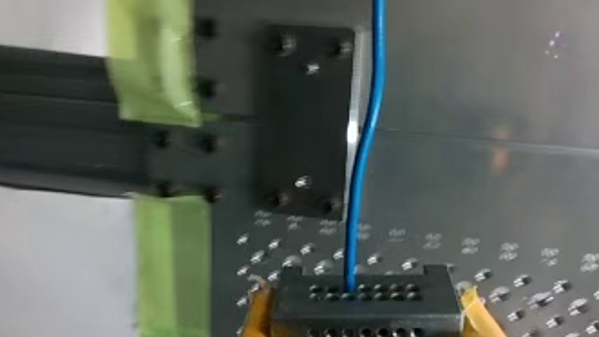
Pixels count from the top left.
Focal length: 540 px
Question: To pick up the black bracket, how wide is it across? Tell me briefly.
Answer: About 5.4 centimeters, judging by the image.

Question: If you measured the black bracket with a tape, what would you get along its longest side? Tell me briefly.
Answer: It's about 9.9 centimeters long.

